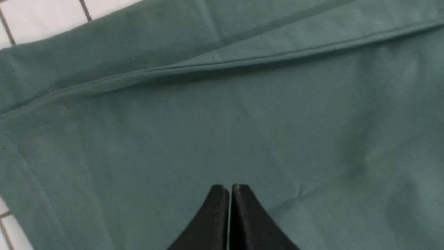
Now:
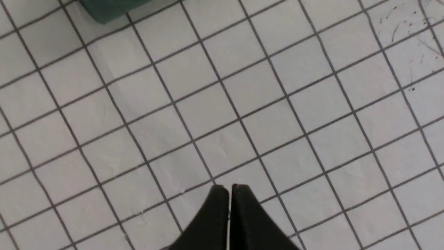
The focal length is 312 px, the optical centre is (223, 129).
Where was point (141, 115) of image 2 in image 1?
out of view
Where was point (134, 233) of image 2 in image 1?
out of view
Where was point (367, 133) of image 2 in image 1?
out of view
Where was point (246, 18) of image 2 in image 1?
out of view
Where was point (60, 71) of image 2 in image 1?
out of view
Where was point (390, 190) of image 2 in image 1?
out of view
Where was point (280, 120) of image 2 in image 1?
out of view
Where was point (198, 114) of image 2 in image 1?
out of view
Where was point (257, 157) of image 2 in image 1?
out of view
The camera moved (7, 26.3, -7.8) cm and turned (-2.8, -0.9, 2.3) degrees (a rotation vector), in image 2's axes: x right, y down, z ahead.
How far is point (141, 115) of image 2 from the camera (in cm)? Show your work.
Match in image 1: out of view, so can't triangulate
Depth ≈ 28.8 cm
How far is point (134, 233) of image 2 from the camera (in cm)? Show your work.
Match in image 1: out of view, so can't triangulate
Depth ≈ 29.3 cm
